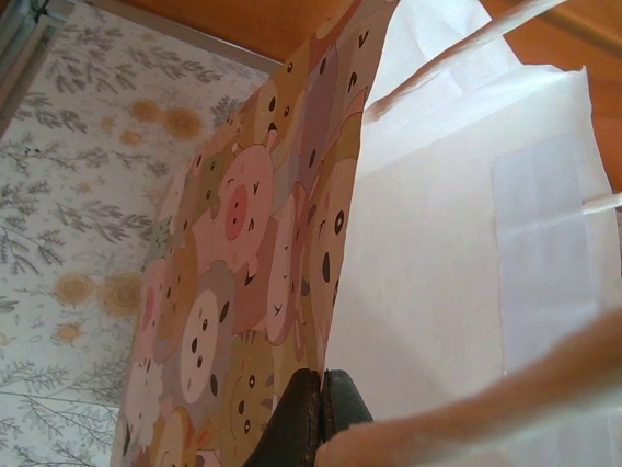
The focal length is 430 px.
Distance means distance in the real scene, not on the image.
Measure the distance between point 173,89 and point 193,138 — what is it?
6.5 cm

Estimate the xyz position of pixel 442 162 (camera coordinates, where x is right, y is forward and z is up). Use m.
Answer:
(0.065, 0.212, 0.035)

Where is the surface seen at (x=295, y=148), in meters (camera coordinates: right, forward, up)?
(-0.004, 0.101, 0.020)

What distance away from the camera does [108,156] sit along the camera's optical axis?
424 millimetres

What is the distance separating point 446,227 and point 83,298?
31.3 cm

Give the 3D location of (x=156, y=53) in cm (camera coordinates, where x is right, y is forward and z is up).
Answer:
(-17.6, 48.6, 20.4)

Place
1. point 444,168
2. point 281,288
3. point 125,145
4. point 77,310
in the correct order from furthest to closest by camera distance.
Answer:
point 125,145, point 77,310, point 444,168, point 281,288

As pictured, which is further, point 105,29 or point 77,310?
point 105,29

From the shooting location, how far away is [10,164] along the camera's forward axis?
1.273 ft

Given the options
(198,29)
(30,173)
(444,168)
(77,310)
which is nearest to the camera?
(444,168)

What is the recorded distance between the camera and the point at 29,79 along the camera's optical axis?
16.80 inches

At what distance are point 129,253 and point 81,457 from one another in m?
0.17

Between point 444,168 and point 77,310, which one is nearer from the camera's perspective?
point 444,168

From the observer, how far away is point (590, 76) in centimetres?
53.2

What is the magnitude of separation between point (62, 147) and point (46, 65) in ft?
0.32

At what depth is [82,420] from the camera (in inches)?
13.27

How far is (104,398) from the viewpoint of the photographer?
0.35 meters

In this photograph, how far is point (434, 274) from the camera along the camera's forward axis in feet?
0.70

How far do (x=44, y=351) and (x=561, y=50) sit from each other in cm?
62.5

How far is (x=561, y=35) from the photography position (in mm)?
490

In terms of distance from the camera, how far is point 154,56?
19.03 inches

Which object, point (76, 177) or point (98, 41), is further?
point (98, 41)

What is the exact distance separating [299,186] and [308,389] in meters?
0.04
